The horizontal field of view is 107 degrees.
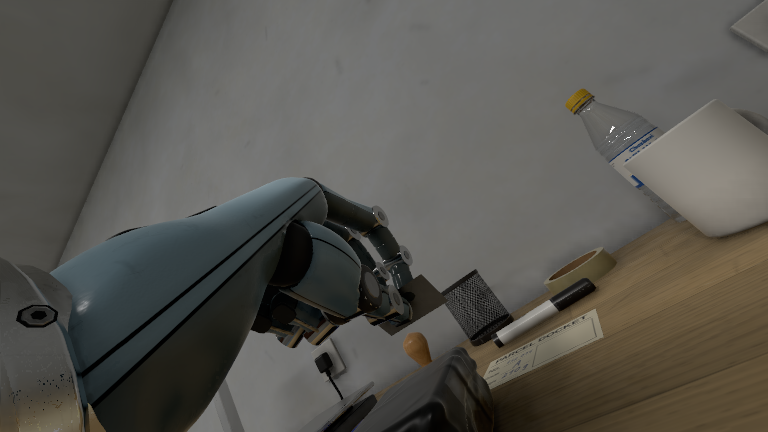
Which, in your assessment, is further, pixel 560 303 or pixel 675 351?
pixel 560 303

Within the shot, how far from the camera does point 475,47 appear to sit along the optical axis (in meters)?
0.580

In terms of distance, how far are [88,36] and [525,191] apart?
175.5 cm

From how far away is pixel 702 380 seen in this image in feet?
0.409

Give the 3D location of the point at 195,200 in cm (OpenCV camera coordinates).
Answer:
(-72.6, -6.0, 110.5)

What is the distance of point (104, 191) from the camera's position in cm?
158.6

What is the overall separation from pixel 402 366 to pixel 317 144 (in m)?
0.599

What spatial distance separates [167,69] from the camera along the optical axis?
49.06 inches

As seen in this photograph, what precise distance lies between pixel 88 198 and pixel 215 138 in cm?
134.3

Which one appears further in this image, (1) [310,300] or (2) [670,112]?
(2) [670,112]

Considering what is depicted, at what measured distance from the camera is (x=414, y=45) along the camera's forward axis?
0.649 m

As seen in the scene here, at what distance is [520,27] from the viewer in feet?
1.767

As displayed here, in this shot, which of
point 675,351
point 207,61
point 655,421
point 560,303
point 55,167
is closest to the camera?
point 655,421

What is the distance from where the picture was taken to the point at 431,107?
0.625 m

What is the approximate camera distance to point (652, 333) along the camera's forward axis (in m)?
0.181

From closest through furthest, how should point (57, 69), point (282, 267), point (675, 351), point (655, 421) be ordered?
point (282, 267)
point (655, 421)
point (675, 351)
point (57, 69)

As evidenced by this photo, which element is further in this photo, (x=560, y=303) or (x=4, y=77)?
(x=4, y=77)

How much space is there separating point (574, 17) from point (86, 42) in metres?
1.751

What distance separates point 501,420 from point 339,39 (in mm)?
853

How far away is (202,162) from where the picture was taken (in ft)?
3.563

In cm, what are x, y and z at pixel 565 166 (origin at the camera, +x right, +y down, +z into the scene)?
(31.5, -8.6, 49.7)

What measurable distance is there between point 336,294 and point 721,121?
327mm

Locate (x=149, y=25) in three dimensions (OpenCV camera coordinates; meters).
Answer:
(-1.027, -0.834, 1.256)
